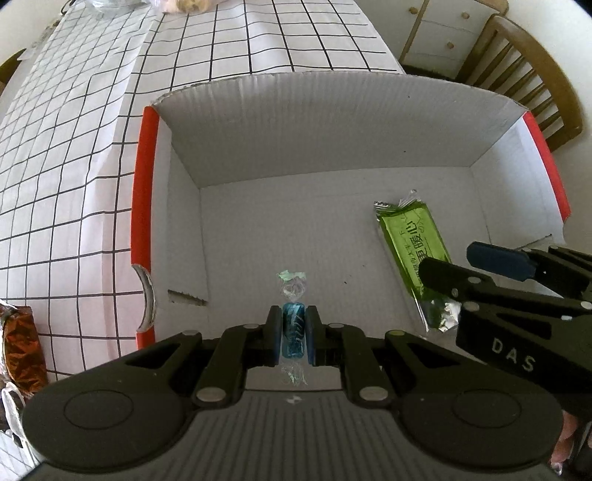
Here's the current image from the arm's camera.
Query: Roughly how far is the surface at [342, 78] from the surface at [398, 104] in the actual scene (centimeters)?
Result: 4.7cm
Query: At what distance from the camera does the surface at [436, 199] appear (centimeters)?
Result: 23.3cm
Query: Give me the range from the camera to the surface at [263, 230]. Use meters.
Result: 0.219m
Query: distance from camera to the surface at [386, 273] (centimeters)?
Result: 21.5cm
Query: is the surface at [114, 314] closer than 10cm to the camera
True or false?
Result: false
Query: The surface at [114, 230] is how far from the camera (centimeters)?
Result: 21.6cm
